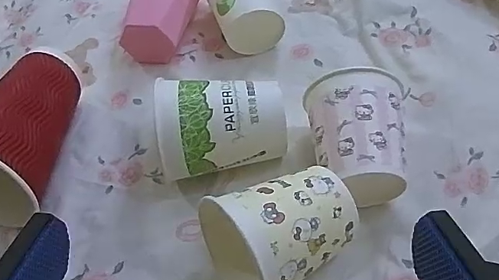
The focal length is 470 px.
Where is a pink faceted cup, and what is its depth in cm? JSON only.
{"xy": [160, 9], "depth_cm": 39.8}
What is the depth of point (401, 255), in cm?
26.3
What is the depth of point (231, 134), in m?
0.293
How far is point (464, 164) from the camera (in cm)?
29.6
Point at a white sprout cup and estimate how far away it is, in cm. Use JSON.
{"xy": [244, 9], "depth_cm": 38.4}
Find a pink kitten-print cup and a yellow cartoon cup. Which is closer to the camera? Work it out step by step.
Pink kitten-print cup: at (359, 131), depth: about 27.2 cm
Yellow cartoon cup: at (282, 239), depth: about 22.5 cm
Comparison: 22.5 < 27.2
Closer: yellow cartoon cup
